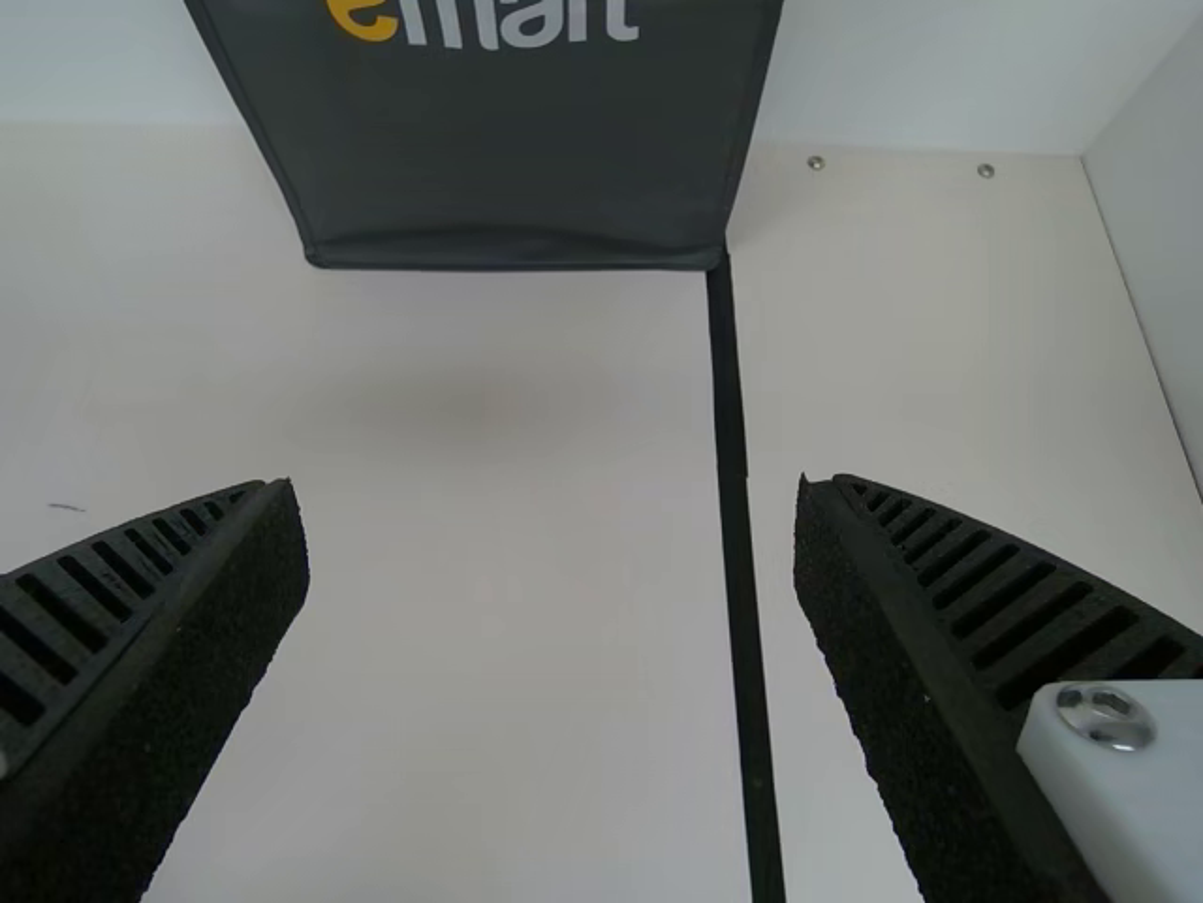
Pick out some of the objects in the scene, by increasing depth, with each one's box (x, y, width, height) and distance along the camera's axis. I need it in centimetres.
dark gray fabric bag: [186, 0, 596, 271], 41.7 cm
black strap: [707, 250, 79, 653], 42.8 cm

